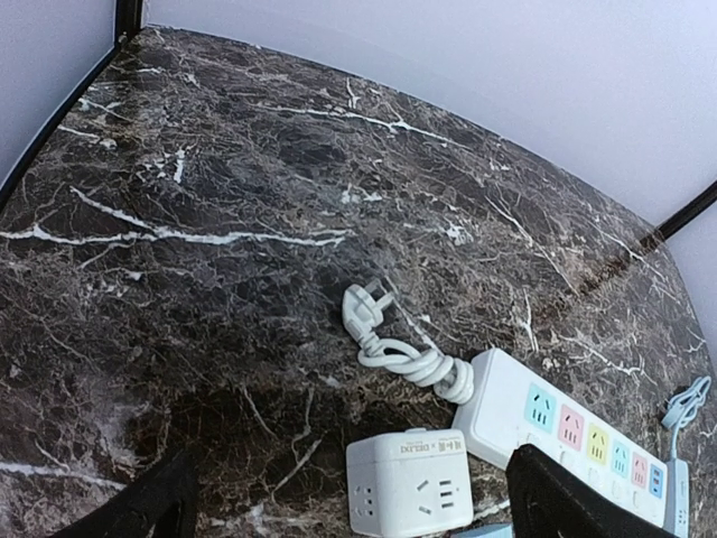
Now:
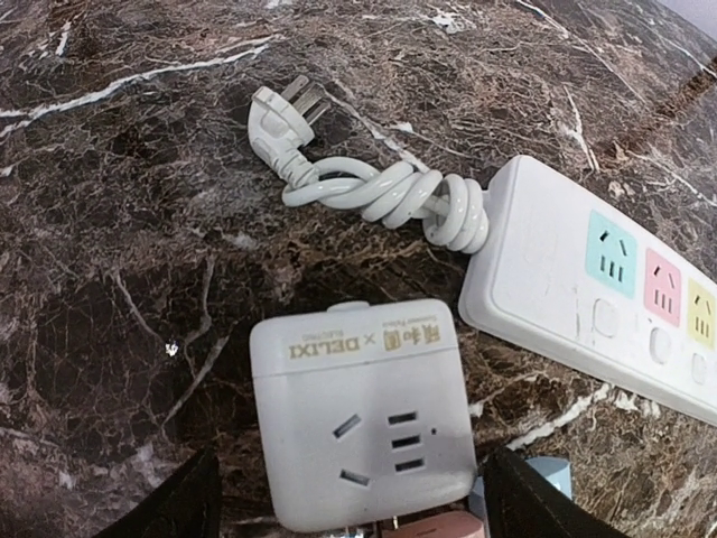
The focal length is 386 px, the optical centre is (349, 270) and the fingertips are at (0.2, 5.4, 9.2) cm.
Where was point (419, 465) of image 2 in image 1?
[451, 505]
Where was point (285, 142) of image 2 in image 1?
[368, 326]
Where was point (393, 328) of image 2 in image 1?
[442, 441]
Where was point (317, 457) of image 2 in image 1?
[409, 500]
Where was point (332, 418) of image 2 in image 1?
[417, 481]
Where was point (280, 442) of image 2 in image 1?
[394, 492]
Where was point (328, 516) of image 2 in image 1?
[412, 529]
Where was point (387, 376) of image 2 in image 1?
[440, 463]
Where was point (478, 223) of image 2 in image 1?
[469, 388]
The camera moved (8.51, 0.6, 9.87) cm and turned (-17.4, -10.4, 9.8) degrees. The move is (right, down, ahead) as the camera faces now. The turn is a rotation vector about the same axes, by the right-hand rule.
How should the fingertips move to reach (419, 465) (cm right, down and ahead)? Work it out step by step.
Match in image 1: (451, 505)
Lens distortion: too large to triangulate
Depth by eye ~ 8.8 cm
Right of the camera ~ 1.8 cm
Down from the camera ~ 4.9 cm
Offset = (right, down, depth) - fingertips = (1.8, 4.9, 8.8) - (0.2, 5.4, 9.2) = (1.6, -0.5, -0.4) cm
Between the fingers? yes
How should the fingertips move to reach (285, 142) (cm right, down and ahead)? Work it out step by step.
Match in image 1: (368, 326)
Lens distortion: small
With the camera's turn undone = (368, 326) rotated by (17.4, 10.4, -9.8) degrees = (439, 198)
Disparity in x = 439 - 285 = 154 px
Pixels from centre = 439 - 349 = 90 px
Depth = (focal length * move right - pixels from centre * move ahead) / disparity = (386 * 8.51 - 90 * 9.87) / 154 = (3284.86 - 888.3) / 154 = 2396.56 / 154 = 15.6 cm
Right of the camera ~ -2.7 cm
Down from the camera ~ -5.4 cm
Offset = (right, down, depth) - fingertips = (-2.7, -5.4, 15.6) - (0.2, 5.4, 9.2) = (-2.9, -10.8, 6.4) cm
Between the fingers? no
